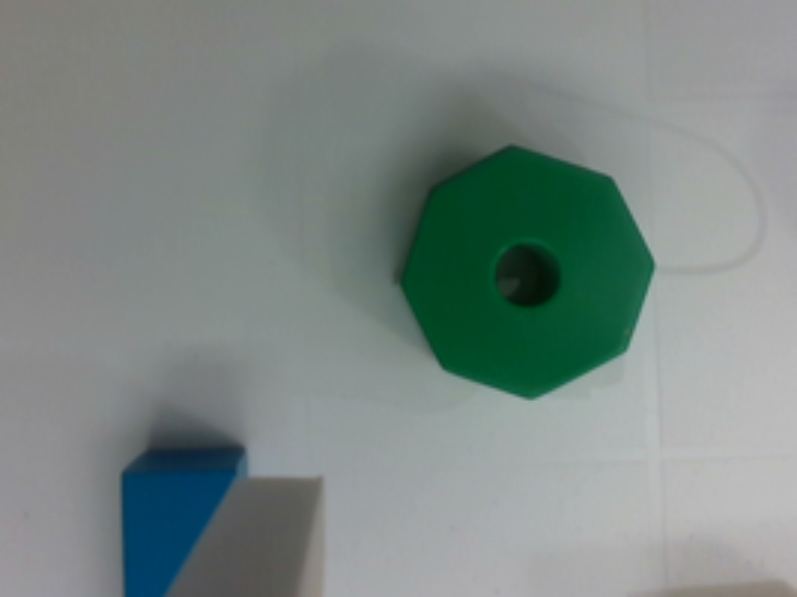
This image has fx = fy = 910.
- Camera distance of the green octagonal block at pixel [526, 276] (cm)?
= 24.7
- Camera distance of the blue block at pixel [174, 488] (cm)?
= 23.2
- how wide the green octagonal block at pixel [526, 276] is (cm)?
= 5.8
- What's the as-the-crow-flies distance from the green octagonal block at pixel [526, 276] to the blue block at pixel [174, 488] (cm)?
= 10.7
